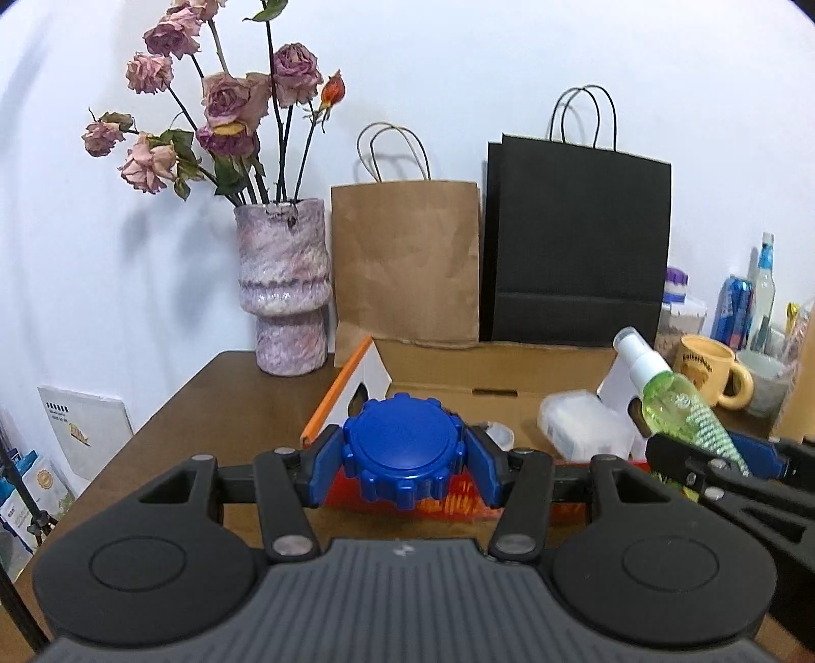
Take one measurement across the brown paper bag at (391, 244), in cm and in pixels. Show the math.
Actual size ≈ 20.5 cm
Edge pixels: (332, 244), (478, 244)
Apparent size = 478 - 332 = 146 px
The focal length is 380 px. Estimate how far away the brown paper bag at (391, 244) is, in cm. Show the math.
Distance from the camera = focal length * actual size / apparent size = 380 * 20.5 / 146 = 53.4 cm
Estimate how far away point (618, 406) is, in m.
0.396
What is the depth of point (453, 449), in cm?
14.1
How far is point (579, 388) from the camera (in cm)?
46.0
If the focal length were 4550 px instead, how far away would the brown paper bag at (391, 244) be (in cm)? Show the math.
Distance from the camera = focal length * actual size / apparent size = 4550 * 20.5 / 146 = 638.9 cm
